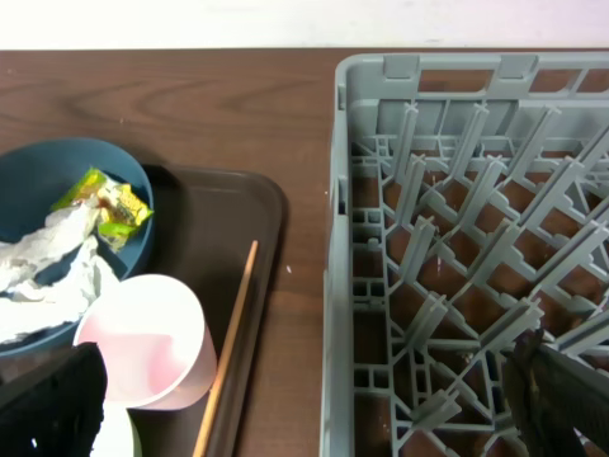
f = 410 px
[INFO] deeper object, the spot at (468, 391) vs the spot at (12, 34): The spot at (12, 34).
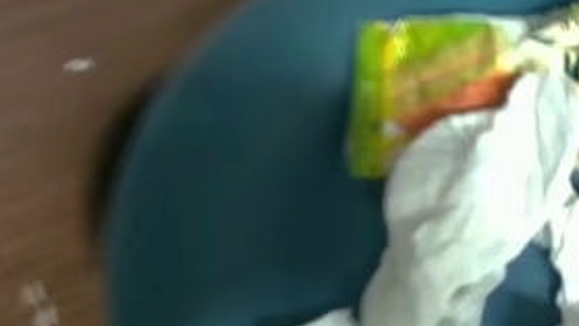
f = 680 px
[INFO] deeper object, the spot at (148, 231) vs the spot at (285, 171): The spot at (285, 171).
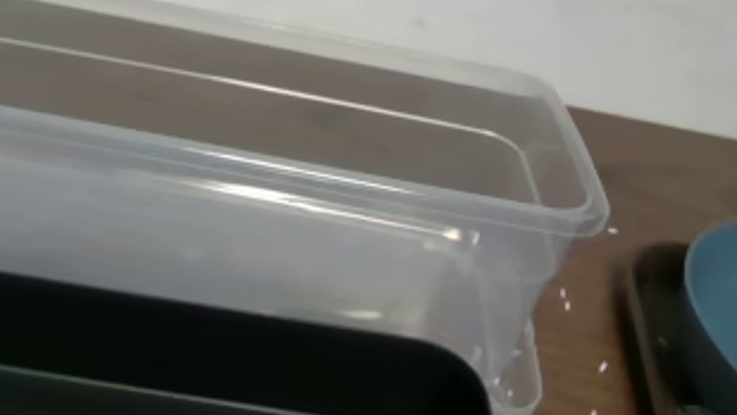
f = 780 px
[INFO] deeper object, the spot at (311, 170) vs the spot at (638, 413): The spot at (638, 413).
